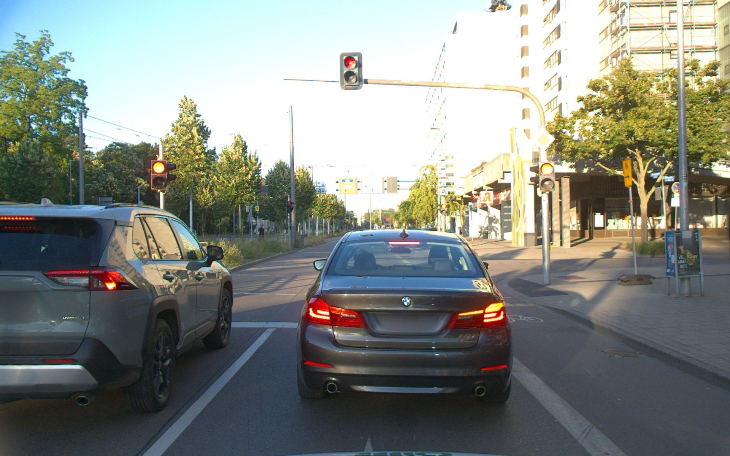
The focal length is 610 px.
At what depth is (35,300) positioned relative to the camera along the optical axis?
420cm

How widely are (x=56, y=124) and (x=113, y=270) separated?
233 feet

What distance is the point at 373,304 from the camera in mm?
4426

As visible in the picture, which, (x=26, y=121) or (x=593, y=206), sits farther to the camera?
(x=26, y=121)

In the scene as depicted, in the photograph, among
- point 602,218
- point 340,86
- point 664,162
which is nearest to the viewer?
point 340,86

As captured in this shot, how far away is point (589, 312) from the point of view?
10.3m

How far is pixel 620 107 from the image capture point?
113 ft

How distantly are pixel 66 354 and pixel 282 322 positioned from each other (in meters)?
5.80

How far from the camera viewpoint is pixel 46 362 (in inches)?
157

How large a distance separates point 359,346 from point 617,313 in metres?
6.94

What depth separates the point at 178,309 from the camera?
534 cm

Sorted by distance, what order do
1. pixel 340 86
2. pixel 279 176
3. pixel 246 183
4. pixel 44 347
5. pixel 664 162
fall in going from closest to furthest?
pixel 44 347
pixel 340 86
pixel 246 183
pixel 664 162
pixel 279 176

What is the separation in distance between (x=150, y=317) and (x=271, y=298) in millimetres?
8349

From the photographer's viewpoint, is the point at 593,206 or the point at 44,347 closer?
the point at 44,347

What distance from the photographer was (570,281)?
54.1 ft

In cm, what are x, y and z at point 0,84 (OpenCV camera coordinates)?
(-3677, -1323, 6092)

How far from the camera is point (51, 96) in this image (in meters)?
61.8

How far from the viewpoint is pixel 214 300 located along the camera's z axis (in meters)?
6.87

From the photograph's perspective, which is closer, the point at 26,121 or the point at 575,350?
the point at 575,350

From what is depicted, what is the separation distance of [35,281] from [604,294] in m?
11.5

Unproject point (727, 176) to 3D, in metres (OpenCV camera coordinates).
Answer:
(21.40, -2.73, 36.89)

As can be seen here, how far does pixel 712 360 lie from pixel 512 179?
39.6m

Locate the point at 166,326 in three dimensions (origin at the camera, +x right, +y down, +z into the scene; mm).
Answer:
(-1703, 813, 5107)
